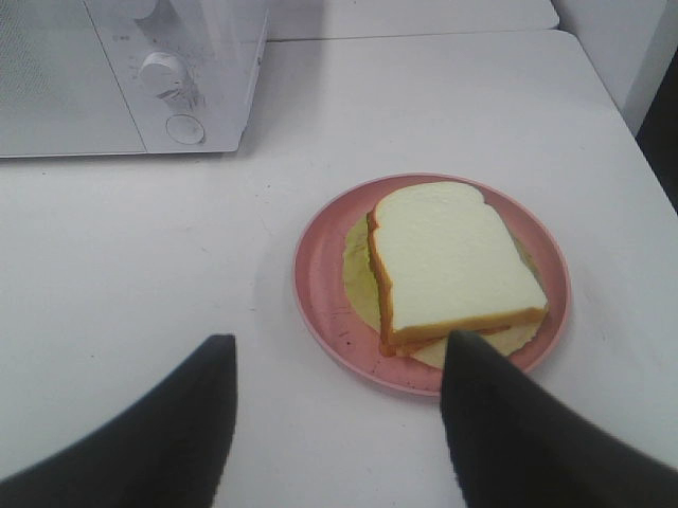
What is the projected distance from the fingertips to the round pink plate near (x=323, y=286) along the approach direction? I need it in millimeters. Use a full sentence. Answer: Only counting the approach direction, the round pink plate near (x=323, y=286) is forward of the fingertip plane by 286 mm.
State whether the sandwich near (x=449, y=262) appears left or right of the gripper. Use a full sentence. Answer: For alignment with the sandwich near (x=449, y=262), the direction of travel is right.
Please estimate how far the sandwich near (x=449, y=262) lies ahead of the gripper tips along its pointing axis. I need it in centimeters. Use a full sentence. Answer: The sandwich near (x=449, y=262) lies ahead of the gripper tips, along the gripper axis, by 25 cm.
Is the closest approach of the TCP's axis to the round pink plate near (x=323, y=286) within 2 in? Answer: no
